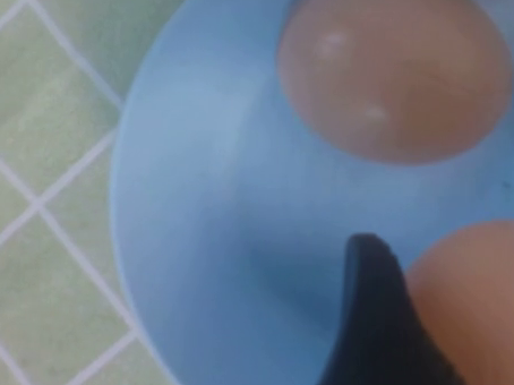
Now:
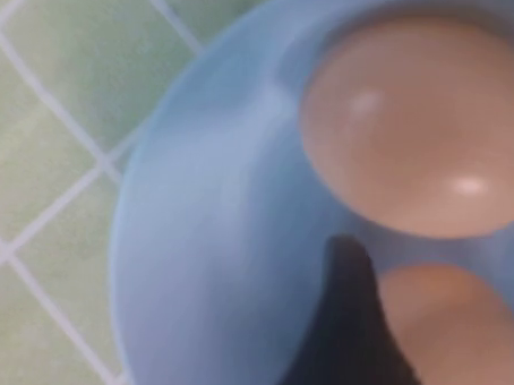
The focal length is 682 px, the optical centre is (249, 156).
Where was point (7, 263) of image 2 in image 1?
[37, 214]
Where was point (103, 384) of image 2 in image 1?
[127, 328]
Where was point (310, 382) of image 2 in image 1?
on the gripper
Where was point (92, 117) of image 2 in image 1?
[120, 75]
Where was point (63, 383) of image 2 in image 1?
[89, 329]
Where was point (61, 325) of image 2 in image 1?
[88, 273]
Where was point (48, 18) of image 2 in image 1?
out of view
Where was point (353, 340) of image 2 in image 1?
on the gripper
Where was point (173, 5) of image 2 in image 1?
out of view
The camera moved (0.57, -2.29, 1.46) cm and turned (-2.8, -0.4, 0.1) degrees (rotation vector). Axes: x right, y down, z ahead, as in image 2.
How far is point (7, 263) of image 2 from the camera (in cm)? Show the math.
Match in image 1: (37, 214)
Lens distortion: small
Corrected for the turn = (37, 214) rotated by (2.8, 0.4, -0.1) degrees = (43, 181)
Disparity in y = 181 - 263 = -82 px
Pixels from centre = 181 - 156 = 25 px
Depth = (focal length · move down - pixels from centre · move ahead) / disparity = (682 · (-2.29) - 25 · 1.46) / (-82) = (-1561.78 - 36.5) / (-82) = -1598.28 / (-82) = 19.5 cm
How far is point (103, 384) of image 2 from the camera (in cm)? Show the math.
Match in image 1: (127, 328)
Lens distortion: small
Corrected for the turn = (127, 328) rotated by (2.8, 0.4, -0.1) degrees = (133, 293)
Disparity in y = 293 - 384 = -91 px
Pixels from centre = 293 - 156 = 137 px
Depth = (focal length · move down - pixels from centre · move ahead) / disparity = (682 · (-2.29) - 137 · 1.46) / (-91) = (-1561.78 - 200.02) / (-91) = -1761.8 / (-91) = 19.4 cm
